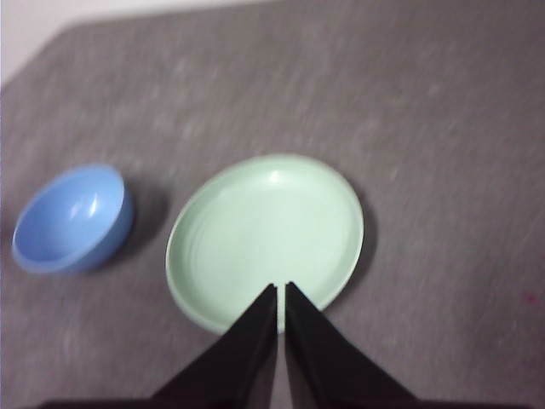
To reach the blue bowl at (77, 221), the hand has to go left.
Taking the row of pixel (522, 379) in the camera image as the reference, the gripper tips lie above it.
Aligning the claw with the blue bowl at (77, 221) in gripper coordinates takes 25.1 cm left and 12.3 cm down.
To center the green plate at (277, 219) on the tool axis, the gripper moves 0.3 cm left and 9.5 cm down.
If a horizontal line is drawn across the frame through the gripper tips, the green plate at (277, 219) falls above it.
